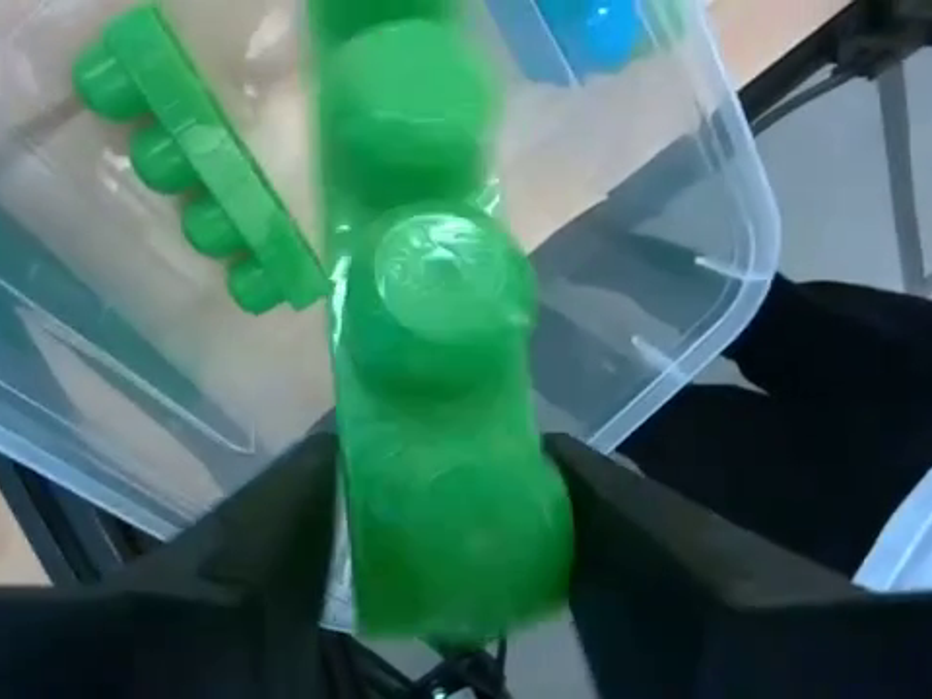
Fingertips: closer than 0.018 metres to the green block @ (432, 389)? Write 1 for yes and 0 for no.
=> 0
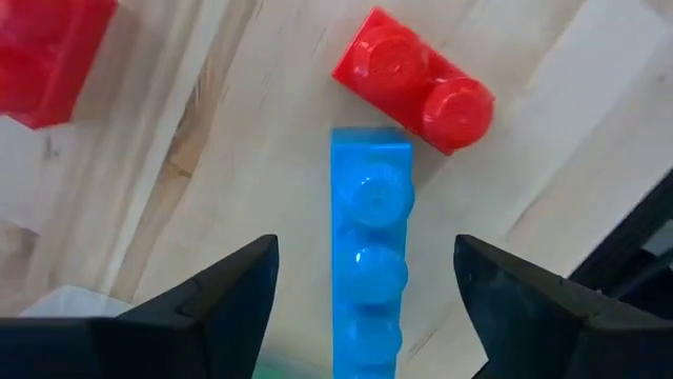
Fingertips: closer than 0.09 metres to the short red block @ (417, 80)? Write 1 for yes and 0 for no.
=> 1
